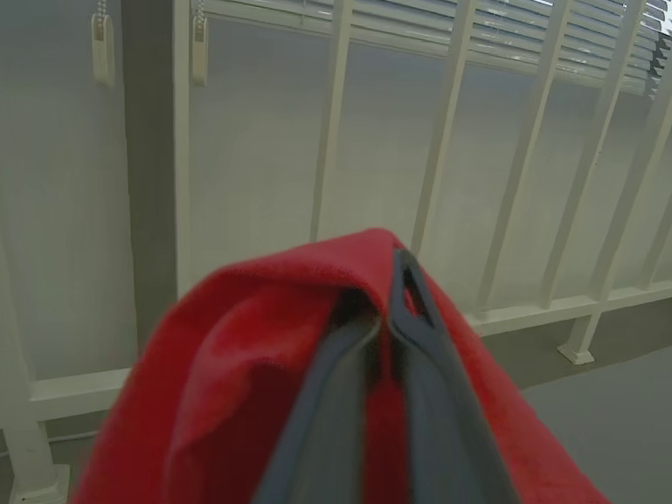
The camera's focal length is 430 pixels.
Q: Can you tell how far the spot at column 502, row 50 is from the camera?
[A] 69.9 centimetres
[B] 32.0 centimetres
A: A
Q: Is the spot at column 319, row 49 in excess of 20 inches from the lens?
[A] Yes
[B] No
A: A
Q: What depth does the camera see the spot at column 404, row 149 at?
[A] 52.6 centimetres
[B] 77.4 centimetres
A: B
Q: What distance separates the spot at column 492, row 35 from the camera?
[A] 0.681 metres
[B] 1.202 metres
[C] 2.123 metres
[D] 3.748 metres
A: A
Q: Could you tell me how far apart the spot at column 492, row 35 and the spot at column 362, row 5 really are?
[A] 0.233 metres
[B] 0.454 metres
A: A
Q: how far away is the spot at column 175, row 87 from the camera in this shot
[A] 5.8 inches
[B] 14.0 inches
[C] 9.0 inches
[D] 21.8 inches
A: D
